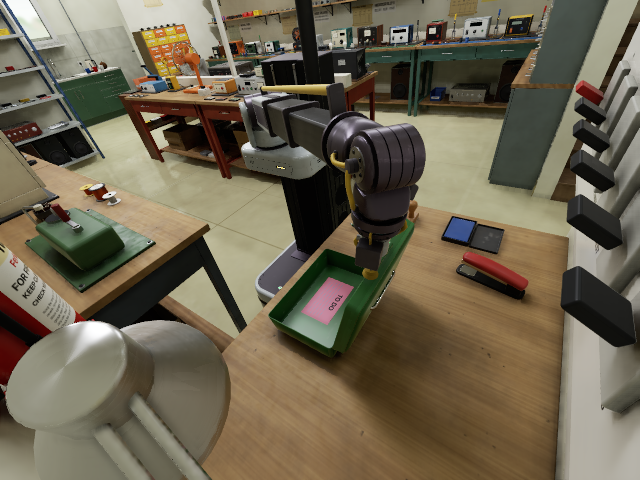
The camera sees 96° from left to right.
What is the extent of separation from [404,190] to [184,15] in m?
6.785

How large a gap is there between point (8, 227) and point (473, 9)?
4.858 m

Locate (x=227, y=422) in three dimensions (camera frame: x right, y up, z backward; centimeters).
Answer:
(-17.0, -33.6, -52.8)

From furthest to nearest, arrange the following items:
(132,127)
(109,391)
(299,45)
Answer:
1. (132,127)
2. (299,45)
3. (109,391)

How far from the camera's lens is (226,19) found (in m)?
5.383

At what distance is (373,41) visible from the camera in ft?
13.145

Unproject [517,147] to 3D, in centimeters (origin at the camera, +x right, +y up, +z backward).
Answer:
(156.2, 73.2, -226.9)

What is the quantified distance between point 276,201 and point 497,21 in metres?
3.267

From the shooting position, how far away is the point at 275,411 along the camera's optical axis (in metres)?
0.532

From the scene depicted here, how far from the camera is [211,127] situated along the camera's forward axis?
2928mm

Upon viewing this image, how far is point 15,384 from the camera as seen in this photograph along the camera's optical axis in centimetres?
13.8

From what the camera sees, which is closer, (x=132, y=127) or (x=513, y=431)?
(x=513, y=431)

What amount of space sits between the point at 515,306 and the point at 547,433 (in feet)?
0.823

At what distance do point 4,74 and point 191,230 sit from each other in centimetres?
448.5

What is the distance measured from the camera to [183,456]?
0.157m

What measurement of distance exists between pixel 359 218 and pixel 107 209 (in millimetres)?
1330

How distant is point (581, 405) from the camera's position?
19.1cm

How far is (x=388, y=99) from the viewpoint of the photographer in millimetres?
4377

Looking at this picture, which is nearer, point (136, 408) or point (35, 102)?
point (136, 408)

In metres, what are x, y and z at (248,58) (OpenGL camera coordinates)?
(-1.263, 3.206, -5.068)

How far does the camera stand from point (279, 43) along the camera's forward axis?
17.213ft

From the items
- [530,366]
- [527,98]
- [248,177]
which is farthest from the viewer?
[248,177]
